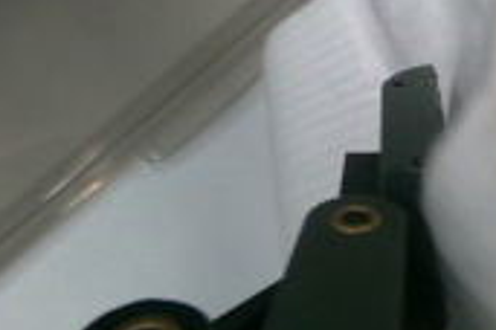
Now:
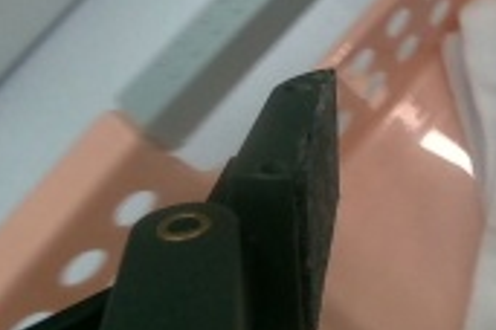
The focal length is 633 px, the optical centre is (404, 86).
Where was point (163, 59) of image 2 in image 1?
out of view
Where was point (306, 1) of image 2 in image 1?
out of view
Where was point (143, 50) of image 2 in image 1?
out of view
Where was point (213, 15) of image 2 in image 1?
out of view
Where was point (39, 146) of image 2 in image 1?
out of view
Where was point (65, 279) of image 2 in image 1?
out of view
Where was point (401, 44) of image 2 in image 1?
out of view
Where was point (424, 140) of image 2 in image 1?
out of view
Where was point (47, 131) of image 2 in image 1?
out of view
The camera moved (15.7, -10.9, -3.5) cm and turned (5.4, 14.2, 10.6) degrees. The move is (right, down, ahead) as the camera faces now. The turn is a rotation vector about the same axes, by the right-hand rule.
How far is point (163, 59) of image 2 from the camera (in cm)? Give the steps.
In image 1: out of view, so can't triangulate
Depth by eye ≈ 12.5 cm
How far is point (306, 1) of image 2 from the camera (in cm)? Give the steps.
In image 1: out of view, so can't triangulate
Depth by eye ≈ 13.7 cm
